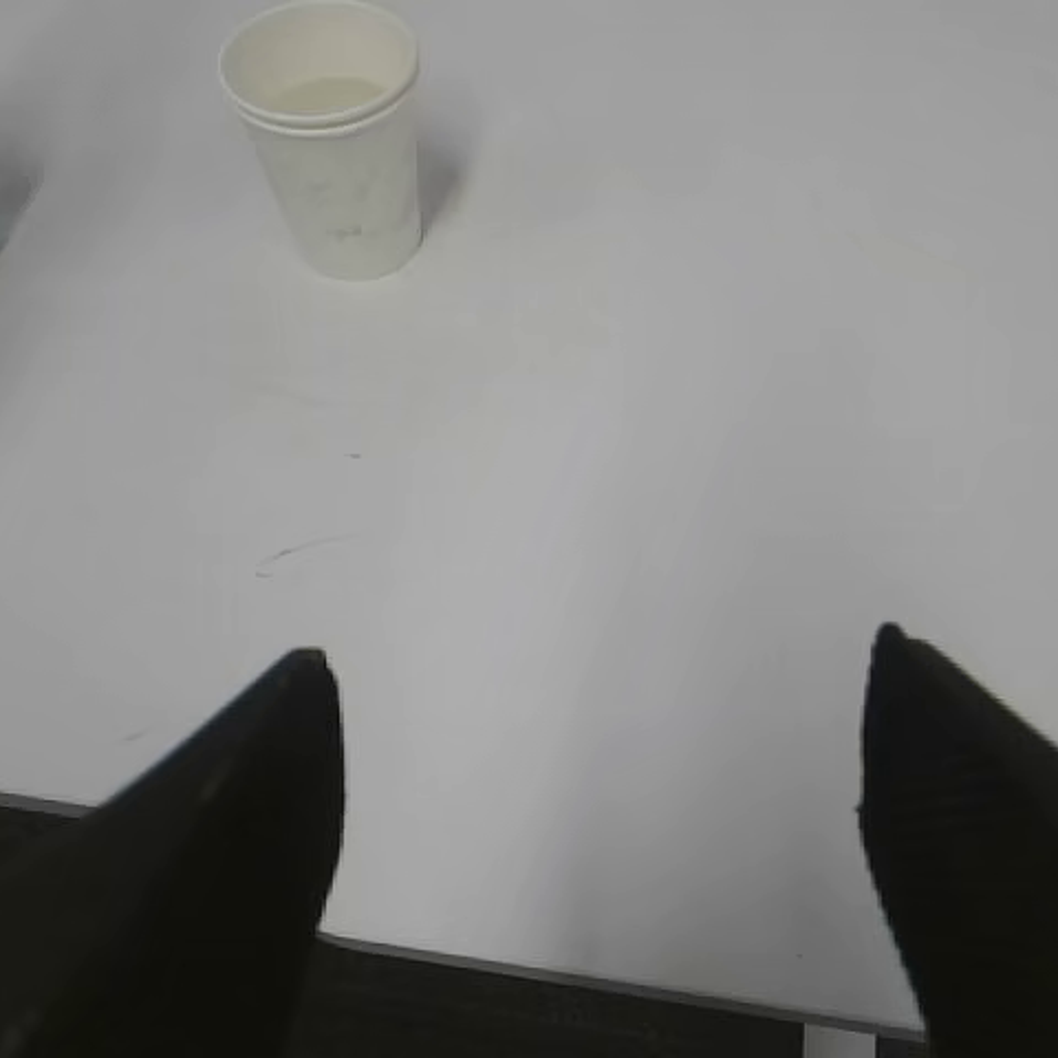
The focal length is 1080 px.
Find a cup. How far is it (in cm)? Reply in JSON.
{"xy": [333, 135], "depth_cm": 38.9}
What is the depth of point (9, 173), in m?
0.483
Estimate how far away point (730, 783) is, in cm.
34.1
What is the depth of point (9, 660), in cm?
35.6
